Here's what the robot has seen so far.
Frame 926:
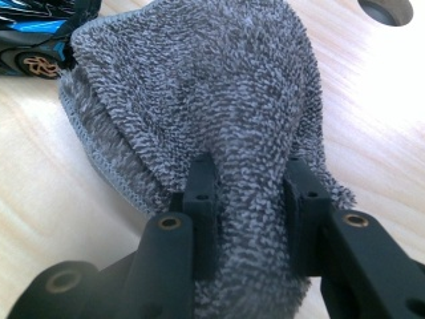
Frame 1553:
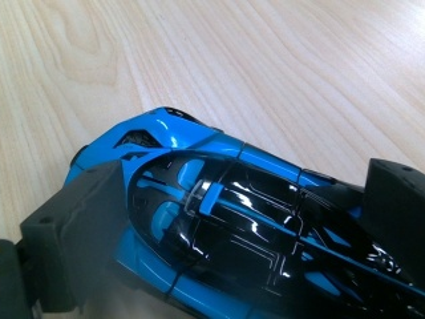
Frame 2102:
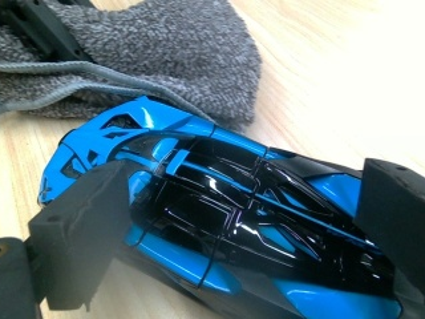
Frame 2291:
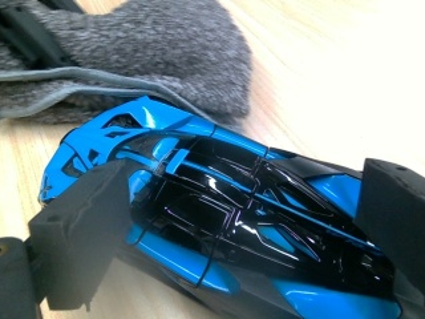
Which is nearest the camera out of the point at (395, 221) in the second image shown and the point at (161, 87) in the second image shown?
The point at (395, 221) in the second image shown
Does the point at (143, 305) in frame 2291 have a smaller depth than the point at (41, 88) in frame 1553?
Yes
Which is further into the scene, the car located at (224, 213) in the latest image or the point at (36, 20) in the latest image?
The point at (36, 20) in the latest image
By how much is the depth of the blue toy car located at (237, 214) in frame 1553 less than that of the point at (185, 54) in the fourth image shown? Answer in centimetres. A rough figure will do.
6 cm
